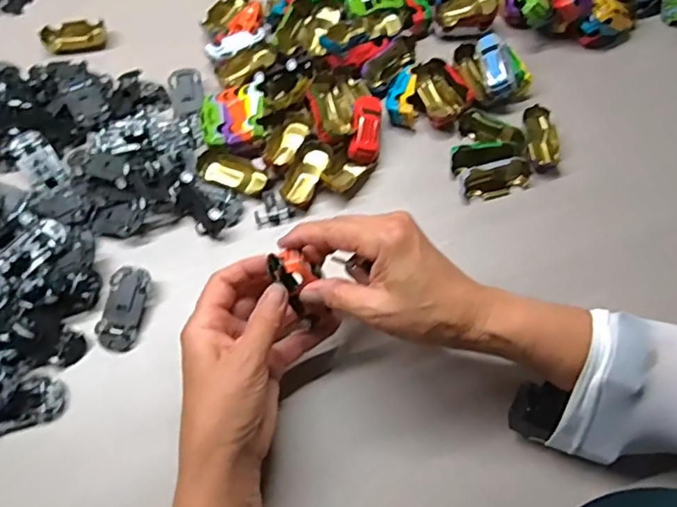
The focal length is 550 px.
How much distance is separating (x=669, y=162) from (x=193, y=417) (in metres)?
0.594

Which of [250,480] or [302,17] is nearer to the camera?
[250,480]

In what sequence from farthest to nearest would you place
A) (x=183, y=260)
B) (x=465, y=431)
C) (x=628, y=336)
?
(x=183, y=260) > (x=465, y=431) > (x=628, y=336)

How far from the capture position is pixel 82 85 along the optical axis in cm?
53.0

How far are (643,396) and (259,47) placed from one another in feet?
1.508

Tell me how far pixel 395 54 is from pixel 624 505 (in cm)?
44.4

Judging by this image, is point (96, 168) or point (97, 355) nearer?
point (97, 355)

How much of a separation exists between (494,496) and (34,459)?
343mm

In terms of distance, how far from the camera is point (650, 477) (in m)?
0.378

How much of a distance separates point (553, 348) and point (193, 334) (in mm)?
230

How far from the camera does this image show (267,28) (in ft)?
1.879

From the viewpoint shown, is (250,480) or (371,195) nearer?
(250,480)

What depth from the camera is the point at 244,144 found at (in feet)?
1.664

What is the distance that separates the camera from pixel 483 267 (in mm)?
483

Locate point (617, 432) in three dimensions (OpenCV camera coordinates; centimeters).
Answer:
(18.3, 11.6, 35.7)

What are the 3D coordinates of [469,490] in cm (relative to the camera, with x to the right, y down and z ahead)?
(9.6, 17.2, 40.5)

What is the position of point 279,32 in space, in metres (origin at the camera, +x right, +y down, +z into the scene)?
(-0.060, -0.231, 0.563)

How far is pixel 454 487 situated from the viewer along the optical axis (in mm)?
407

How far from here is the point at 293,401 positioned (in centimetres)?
42.1

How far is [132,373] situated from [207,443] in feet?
0.440

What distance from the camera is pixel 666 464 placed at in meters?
0.377

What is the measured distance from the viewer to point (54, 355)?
17.11 inches

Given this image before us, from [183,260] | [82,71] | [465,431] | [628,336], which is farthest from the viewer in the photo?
[82,71]
